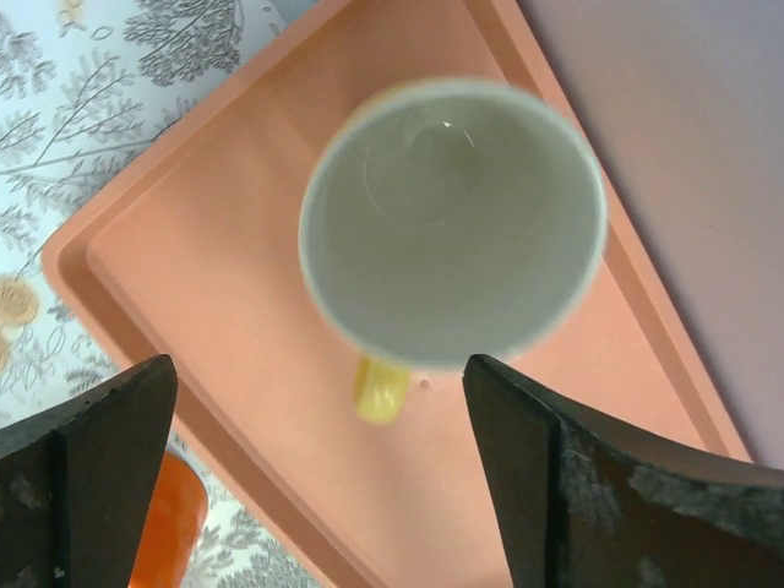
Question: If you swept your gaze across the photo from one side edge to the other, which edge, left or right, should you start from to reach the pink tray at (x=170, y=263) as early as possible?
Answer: left

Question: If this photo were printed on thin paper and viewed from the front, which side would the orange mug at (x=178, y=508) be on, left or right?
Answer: left

